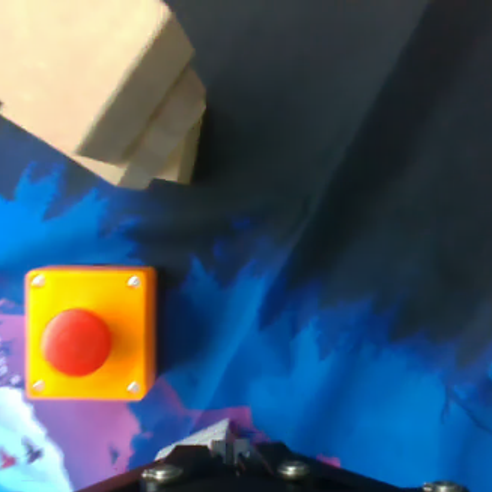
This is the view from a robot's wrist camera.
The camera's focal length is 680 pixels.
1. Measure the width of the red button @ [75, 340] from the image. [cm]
Around 3.8 cm.
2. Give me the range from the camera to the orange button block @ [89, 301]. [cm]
Around 42.1 cm.
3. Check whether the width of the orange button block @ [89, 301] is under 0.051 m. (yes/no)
No.
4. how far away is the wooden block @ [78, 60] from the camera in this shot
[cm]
Around 23.2 cm.
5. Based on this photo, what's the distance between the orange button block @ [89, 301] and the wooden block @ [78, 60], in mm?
Around 214 mm.
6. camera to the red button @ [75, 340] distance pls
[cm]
Around 40.1 cm.
